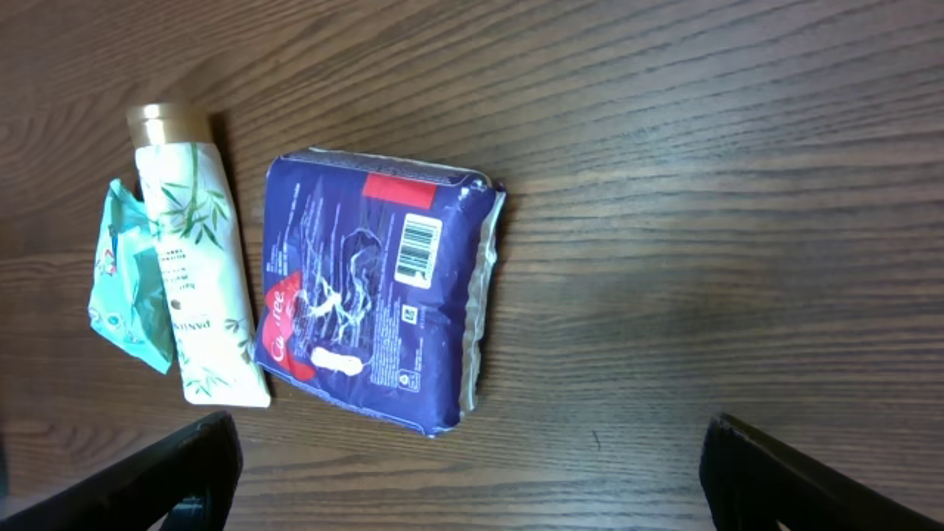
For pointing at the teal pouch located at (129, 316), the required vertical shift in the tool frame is down.
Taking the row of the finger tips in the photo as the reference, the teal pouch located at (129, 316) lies above it.
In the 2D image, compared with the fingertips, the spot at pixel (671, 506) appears lower.
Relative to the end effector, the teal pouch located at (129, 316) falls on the left.
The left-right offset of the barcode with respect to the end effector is 2.3 cm left.
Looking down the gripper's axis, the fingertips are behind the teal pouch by 22.8 cm.
